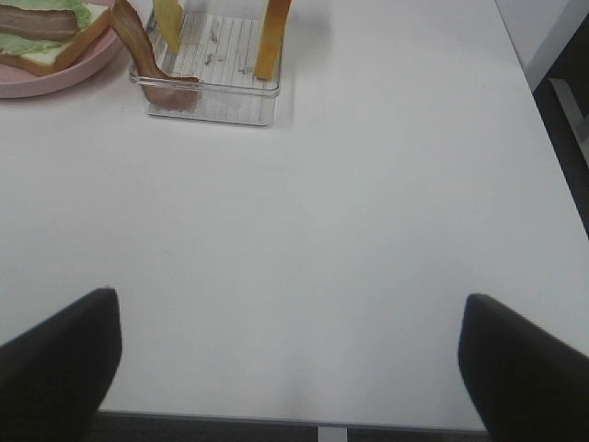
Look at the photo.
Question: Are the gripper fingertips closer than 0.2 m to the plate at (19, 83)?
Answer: no

